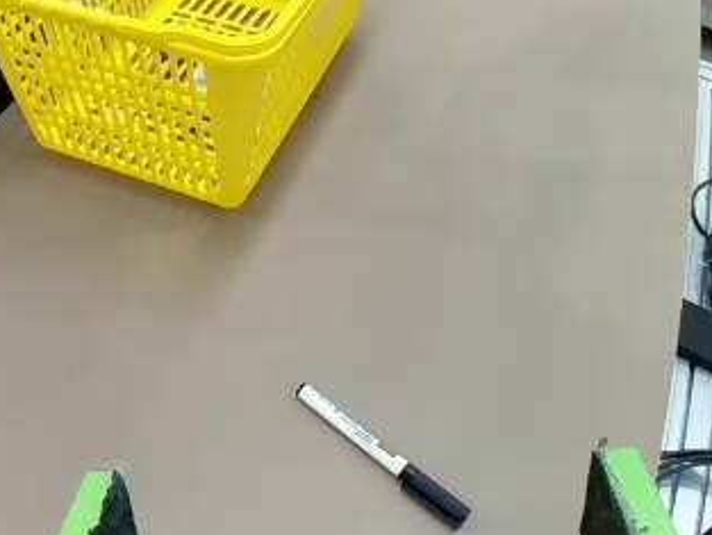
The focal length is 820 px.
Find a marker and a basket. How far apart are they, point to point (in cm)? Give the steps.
Marker: at (437, 501), depth ~ 48.4 cm
Basket: at (180, 1), depth ~ 80.7 cm
Offset in the image plane ~ 45.4 cm
Depth offset = 80.7 - 48.4 = 32.3 cm
Straight-line distance = sqrt(offset in the image plane**2 + depth offset**2) = sqrt(45.4**2 + 32.3**2) = 55.7 cm
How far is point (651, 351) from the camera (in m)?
0.580
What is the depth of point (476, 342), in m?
0.576
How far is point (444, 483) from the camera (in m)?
0.503
